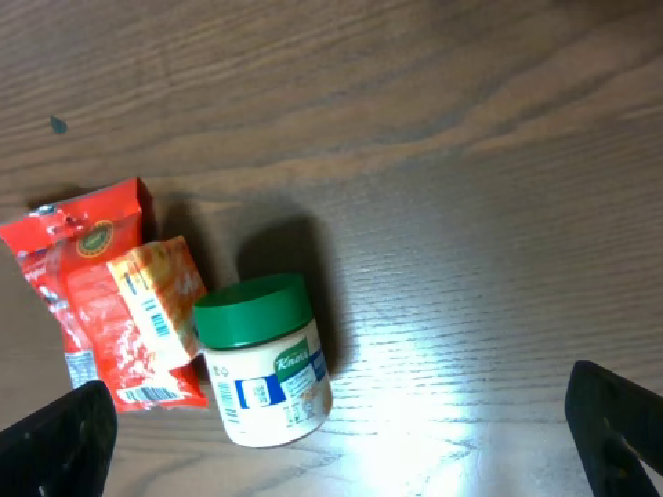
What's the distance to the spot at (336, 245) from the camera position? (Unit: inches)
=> 10.8 inches
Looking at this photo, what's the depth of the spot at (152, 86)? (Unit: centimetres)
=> 28.7 centimetres
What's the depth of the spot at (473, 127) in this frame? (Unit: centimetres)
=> 24.0 centimetres
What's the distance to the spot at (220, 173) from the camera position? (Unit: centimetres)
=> 28.6 centimetres
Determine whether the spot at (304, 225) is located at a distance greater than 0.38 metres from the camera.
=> no
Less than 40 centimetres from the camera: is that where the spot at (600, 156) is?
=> yes
